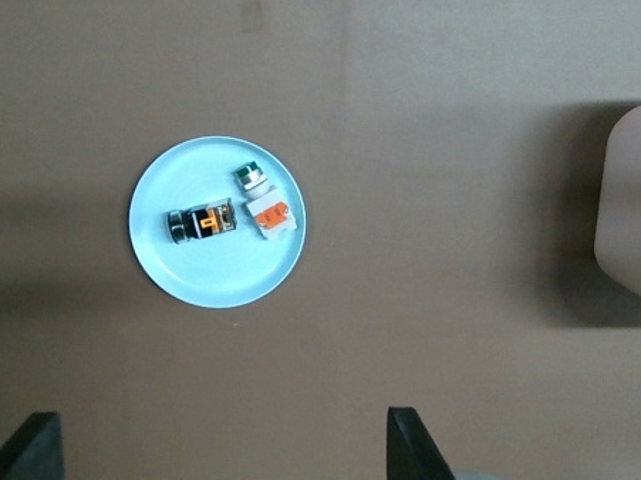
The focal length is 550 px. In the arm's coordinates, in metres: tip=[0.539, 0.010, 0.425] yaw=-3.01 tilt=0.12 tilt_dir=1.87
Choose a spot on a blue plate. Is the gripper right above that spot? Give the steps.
Blue plate: pixel (216, 277)
Where the gripper would land: (243, 189)
Offset right in the picture ≈ -0.032 m
Offset up in the picture ≈ -0.098 m
Picture right, in the arm's axes = (cos(yaw), sin(yaw)) = (cos(-3.01), sin(-3.01)) = (-0.991, -0.131)
Picture up, in the arm's axes = (-sin(yaw), cos(yaw)) = (0.131, -0.991)
Move = offset right × picture right + offset up × picture up = -0.032 × (-0.991, -0.131) + (-0.098) × (0.131, -0.991) = (0.019, 0.101) m
Target = tip + move = (0.539, 0.010) + (0.019, 0.101) = (0.558, 0.111) m
Distance to move = √(0.019² + 0.101²) = 0.103 m
Lined up (within 0.02 m)? 0.103 ≥ 0.02, so no
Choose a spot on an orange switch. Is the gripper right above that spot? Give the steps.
Orange switch: pixel (203, 223)
Where the gripper would land: (243, 189)
Offset right in the picture ≈ -0.041 m
Offset up in the picture ≈ -0.031 m
Picture right, in the arm's axes = (cos(yaw), sin(yaw)) = (cos(-3.01), sin(-3.01)) = (-0.991, -0.131)
Picture up, in the arm's axes = (-sin(yaw), cos(yaw)) = (0.131, -0.991)
Move = offset right × picture right + offset up × picture up = -0.041 × (-0.991, -0.131) + (-0.031) × (0.131, -0.991) = (0.037, 0.036) m
Target = tip + move = (0.539, 0.010) + (0.037, 0.036) = (0.576, 0.046) m
Distance to move = √(0.037² + 0.036²) = 0.052 m
Lined up (within 0.02 m)? 0.052 ≥ 0.02, so no
